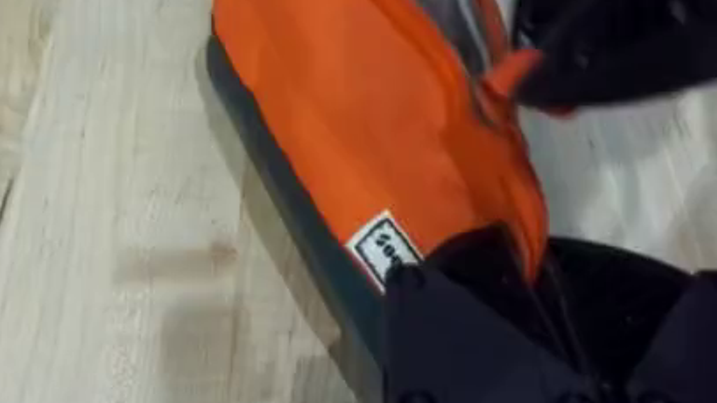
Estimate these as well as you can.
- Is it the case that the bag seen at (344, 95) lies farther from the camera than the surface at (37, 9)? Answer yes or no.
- no
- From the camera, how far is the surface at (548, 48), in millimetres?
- 168 mm
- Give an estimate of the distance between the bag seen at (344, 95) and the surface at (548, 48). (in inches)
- 2.8 in
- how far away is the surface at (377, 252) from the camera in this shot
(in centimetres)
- 21.3 cm
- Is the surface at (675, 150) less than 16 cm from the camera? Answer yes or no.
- no
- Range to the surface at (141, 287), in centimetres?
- 25.3 cm
